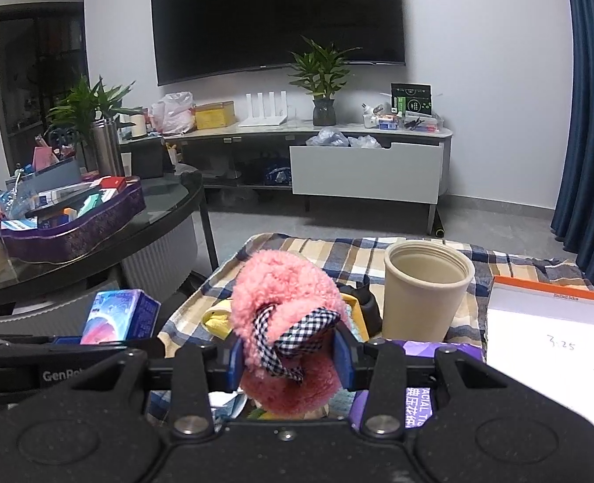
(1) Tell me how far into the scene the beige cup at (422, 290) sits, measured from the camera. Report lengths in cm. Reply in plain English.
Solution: The distance between the camera and the beige cup at (422, 290) comes out to 25.3 cm.
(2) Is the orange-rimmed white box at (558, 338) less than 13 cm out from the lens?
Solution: No.
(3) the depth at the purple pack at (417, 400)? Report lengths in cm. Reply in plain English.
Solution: The photo places the purple pack at (417, 400) at a depth of 18.5 cm.
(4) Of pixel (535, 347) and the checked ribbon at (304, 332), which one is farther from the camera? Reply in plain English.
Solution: Out of the checked ribbon at (304, 332) and pixel (535, 347), the one further from the camera is pixel (535, 347).
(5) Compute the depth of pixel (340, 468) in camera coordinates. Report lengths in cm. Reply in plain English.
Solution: Along the camera's viewing axis, pixel (340, 468) is 4.5 cm out.
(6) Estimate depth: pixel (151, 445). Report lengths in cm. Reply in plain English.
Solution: The distance from the camera to pixel (151, 445) is 4.6 cm.
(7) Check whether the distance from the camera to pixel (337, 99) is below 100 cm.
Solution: No.
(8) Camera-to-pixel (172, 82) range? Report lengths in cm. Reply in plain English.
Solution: Pixel (172, 82) has a depth from the camera of 166.3 cm.
